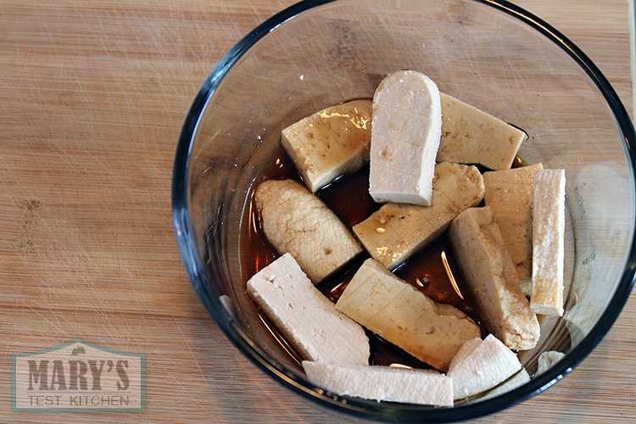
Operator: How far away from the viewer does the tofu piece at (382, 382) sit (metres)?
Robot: Depth: 0.305 metres.
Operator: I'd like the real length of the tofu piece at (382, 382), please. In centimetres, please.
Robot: Roughly 6.0 centimetres at its longest.
